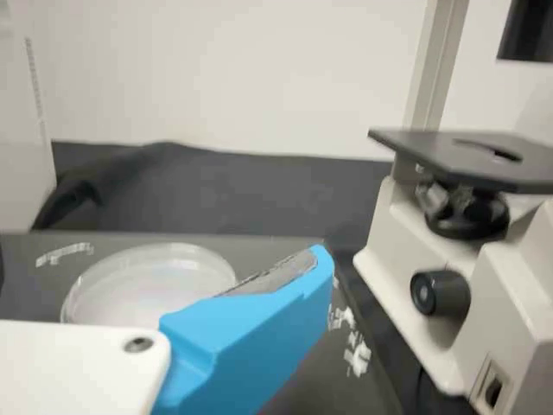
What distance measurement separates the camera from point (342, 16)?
102.1 cm

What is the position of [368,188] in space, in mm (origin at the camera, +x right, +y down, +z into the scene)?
(212, -41, 873)

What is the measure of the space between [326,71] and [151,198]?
635 millimetres

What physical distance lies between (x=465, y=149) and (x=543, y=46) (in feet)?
0.33

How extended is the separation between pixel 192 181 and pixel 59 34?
624 millimetres

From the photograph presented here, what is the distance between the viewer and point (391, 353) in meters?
0.37

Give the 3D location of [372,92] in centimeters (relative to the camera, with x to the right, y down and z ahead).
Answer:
(27.8, -33.3, 109.8)

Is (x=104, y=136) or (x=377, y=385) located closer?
(x=377, y=385)

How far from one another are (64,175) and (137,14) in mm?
590

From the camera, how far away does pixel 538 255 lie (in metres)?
0.28

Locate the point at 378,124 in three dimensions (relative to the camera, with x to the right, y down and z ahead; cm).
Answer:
(30.4, -24.6, 113.5)

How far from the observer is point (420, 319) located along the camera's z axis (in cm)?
38.4

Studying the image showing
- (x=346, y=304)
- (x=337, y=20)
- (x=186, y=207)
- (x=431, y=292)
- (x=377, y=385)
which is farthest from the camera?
(x=337, y=20)

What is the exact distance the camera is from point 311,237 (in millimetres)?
609

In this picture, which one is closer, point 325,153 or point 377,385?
point 377,385

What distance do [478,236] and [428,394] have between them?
15.0cm

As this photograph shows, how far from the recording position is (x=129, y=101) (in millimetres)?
1123

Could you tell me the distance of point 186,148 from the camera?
3.614 feet

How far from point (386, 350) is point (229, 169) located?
2.196ft

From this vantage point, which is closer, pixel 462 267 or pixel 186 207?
pixel 462 267

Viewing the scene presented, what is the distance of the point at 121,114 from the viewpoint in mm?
1138

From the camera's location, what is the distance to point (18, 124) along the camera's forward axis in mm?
481

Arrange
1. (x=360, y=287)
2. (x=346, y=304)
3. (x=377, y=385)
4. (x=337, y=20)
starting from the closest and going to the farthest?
1. (x=377, y=385)
2. (x=346, y=304)
3. (x=360, y=287)
4. (x=337, y=20)
